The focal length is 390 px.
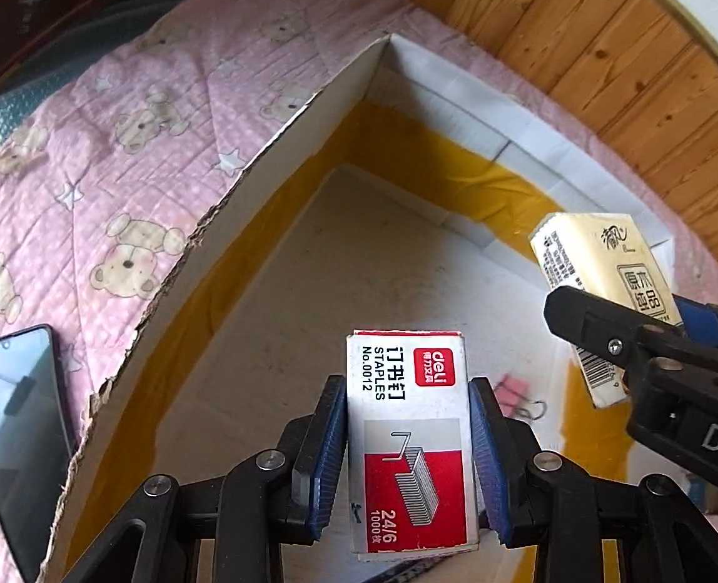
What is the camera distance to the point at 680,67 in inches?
11.17

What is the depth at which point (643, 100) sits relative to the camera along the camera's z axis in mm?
350

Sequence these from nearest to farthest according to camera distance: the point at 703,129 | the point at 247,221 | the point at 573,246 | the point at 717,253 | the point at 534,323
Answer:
the point at 573,246
the point at 247,221
the point at 534,323
the point at 703,129
the point at 717,253

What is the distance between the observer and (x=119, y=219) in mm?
223

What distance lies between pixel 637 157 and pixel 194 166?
21.17 inches

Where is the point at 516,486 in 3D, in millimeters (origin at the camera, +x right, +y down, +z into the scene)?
(32, 42, 70)

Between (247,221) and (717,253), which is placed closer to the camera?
(247,221)

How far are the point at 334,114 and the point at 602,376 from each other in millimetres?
167

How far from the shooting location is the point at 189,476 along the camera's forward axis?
0.179m

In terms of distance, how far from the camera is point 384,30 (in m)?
0.380

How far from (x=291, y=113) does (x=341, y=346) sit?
196 millimetres

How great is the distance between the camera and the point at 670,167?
38.7cm

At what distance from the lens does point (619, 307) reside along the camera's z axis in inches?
3.97

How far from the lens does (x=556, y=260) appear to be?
12.9 cm

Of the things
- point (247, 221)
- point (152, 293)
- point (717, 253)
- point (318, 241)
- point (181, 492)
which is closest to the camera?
point (181, 492)

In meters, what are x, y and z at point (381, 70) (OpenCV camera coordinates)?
(0.010, -0.125, 0.193)

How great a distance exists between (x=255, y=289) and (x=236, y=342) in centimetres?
3.5

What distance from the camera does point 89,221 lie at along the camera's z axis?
216mm

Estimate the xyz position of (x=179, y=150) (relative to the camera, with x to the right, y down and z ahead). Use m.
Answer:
(-0.137, -0.103, 0.254)

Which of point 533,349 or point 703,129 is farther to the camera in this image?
point 703,129

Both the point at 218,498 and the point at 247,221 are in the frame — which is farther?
the point at 247,221

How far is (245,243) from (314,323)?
0.086m

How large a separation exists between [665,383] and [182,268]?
0.125m
